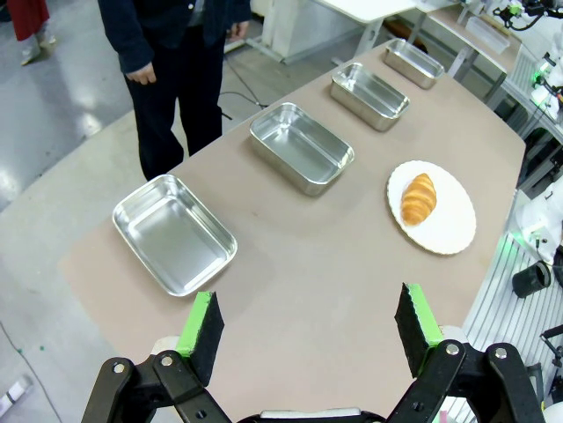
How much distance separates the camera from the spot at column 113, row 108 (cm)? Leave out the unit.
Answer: 173.2
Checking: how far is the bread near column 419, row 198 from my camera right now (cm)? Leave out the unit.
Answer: 57.7
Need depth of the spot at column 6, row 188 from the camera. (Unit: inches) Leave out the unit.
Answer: 53.0
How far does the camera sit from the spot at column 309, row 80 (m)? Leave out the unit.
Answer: 2.120
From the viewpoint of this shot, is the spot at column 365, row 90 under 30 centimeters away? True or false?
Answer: False.
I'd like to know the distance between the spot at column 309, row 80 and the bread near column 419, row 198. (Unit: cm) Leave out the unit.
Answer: 180.1
